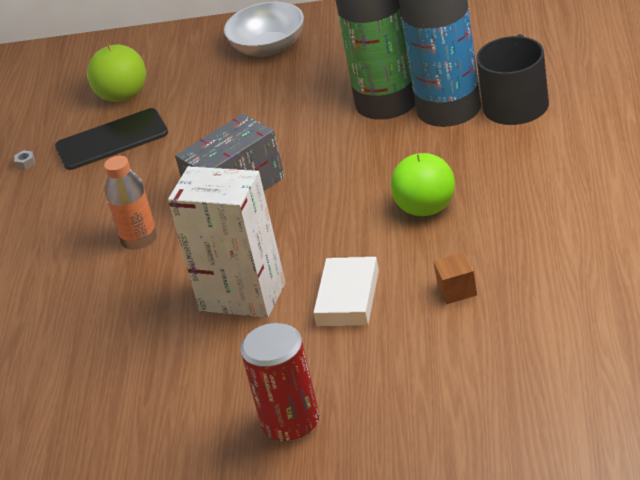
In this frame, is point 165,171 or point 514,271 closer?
point 514,271

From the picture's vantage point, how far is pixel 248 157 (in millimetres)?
2121

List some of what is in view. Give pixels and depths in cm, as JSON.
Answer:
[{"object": "can", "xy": [280, 381], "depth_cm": 174.0}, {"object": "mug", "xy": [513, 80], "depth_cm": 214.1}]

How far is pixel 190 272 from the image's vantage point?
77.06 inches

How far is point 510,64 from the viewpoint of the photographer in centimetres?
222.7

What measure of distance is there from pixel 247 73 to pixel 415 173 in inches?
18.22

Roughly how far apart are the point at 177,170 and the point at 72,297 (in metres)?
0.268

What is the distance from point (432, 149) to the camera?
7.132 ft

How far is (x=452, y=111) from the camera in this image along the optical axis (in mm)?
2193

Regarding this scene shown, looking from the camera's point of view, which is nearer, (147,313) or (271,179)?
(147,313)

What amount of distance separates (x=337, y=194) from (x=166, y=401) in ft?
1.315

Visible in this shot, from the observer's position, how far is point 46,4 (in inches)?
99.88

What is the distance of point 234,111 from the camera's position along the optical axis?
91.47 inches

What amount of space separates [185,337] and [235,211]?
18.8 centimetres

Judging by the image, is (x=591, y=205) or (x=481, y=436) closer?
(x=481, y=436)

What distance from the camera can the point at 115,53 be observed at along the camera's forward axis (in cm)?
235.1

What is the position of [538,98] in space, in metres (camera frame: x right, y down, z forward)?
(0.288, -0.186, 2.172)

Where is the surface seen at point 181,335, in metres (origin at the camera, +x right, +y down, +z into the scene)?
(-0.165, 0.114, 1.968)
